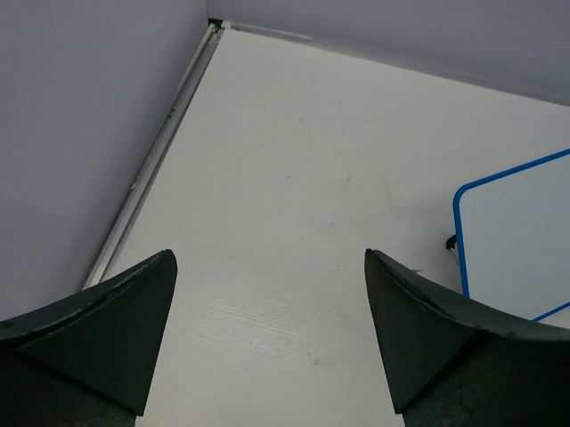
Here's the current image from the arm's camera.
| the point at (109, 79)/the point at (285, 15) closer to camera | the point at (109, 79) |
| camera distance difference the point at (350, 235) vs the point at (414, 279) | 40.8 centimeters |
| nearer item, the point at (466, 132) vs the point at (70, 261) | the point at (70, 261) |
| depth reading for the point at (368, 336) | 45.2 centimeters |
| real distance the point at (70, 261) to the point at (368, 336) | 40.6 centimeters |
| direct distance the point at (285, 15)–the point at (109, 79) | 39.3 centimeters |
